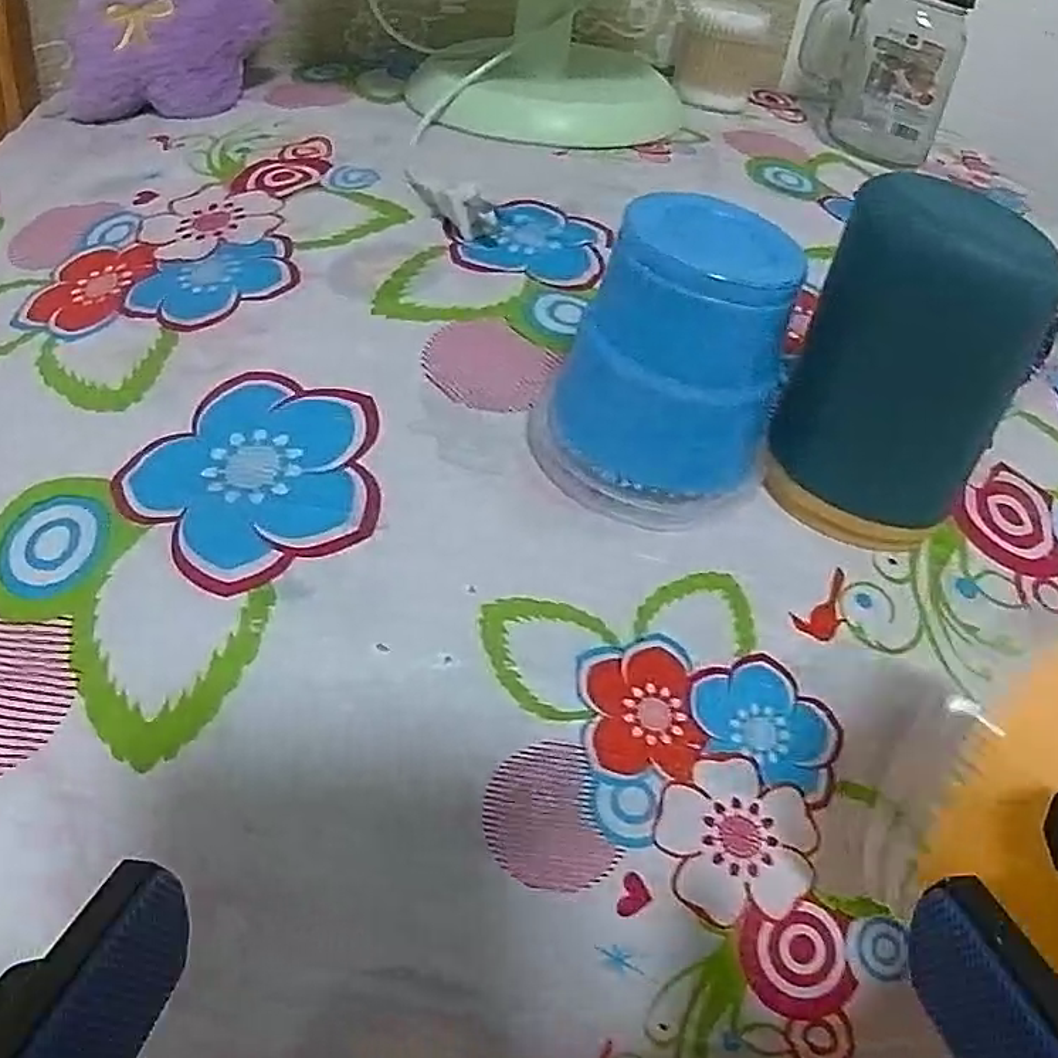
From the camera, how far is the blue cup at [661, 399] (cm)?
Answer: The estimated depth of the blue cup at [661, 399] from the camera is 23.5 cm.
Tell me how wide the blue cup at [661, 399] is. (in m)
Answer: In reality, the blue cup at [661, 399] is 0.059 m wide.
